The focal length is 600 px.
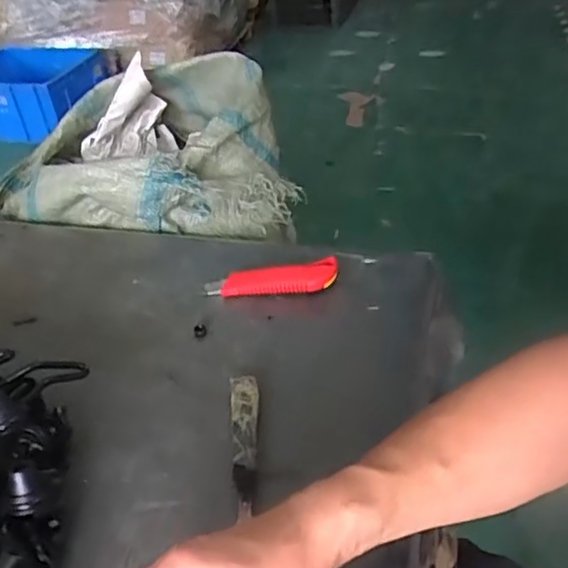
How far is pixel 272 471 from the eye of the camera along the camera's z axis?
0.504 meters

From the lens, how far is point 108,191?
789 mm

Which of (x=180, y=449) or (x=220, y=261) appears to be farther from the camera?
(x=220, y=261)

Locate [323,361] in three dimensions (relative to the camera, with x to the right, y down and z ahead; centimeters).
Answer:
(3.9, 7.7, 60.5)

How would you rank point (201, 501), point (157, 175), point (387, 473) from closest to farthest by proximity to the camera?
point (387, 473), point (201, 501), point (157, 175)

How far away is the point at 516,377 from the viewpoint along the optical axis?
389mm

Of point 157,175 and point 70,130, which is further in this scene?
point 70,130

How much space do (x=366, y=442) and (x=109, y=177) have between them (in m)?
0.472

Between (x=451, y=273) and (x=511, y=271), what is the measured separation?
18.8 cm

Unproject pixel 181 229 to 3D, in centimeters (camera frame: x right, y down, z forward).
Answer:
(-14.2, -7.6, 83.7)

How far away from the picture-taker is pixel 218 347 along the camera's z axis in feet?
2.065

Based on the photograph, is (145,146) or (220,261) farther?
(145,146)

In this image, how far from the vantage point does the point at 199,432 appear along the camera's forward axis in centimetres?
54.2

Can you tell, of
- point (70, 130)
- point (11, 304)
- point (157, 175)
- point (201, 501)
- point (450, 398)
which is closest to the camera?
point (450, 398)

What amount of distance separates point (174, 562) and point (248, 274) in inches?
16.02

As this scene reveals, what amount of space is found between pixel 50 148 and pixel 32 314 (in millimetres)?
468

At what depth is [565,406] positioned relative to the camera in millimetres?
363

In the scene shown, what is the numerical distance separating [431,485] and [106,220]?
62.1 cm

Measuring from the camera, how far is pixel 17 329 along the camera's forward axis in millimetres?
685

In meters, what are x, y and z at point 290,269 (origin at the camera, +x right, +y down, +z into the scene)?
(0.007, -0.016, 0.683)

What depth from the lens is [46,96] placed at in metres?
2.602

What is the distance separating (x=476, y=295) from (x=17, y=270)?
1550 mm

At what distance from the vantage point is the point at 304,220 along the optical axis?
2.057 meters
